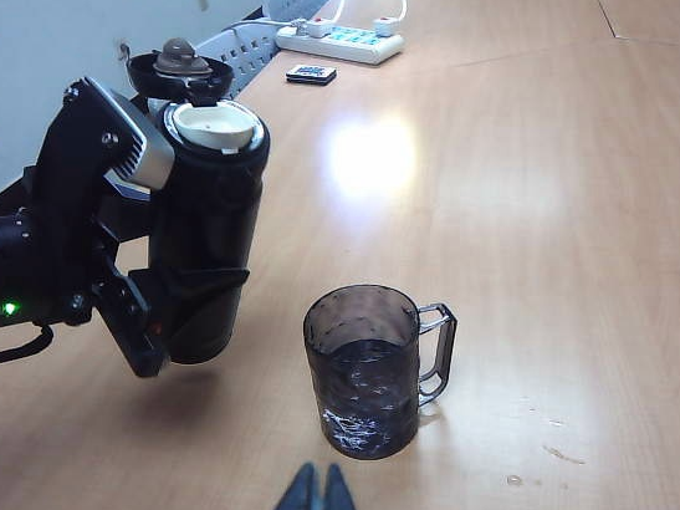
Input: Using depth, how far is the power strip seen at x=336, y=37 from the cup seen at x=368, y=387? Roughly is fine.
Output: 0.98m
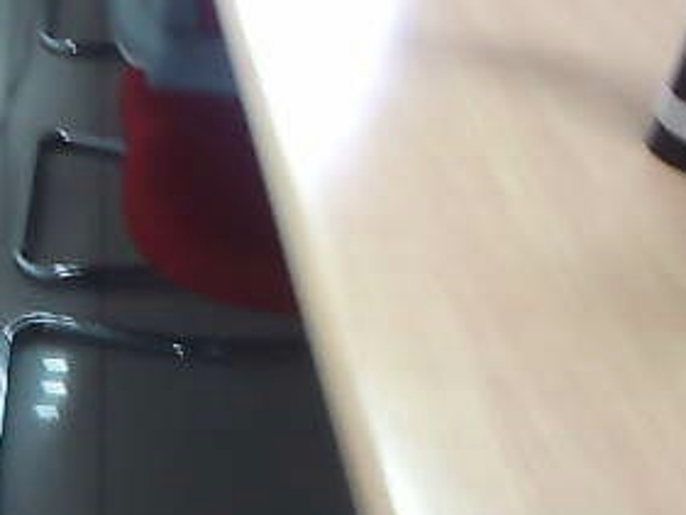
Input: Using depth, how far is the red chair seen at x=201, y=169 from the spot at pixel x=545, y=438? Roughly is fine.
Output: 0.73m
